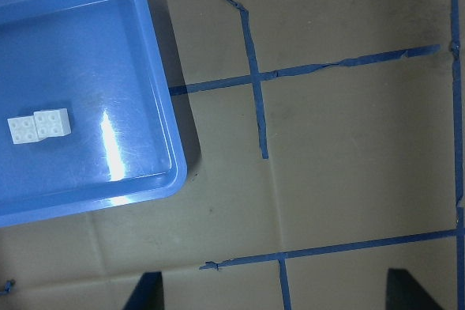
(1) How far left or right, up or down, and forward or back must the fingertips move to reach the block at (51, 122), in centimeters? Number only. Use signs: + is right and up and forward.
Solution: [-24.6, 6.0, 28.5]
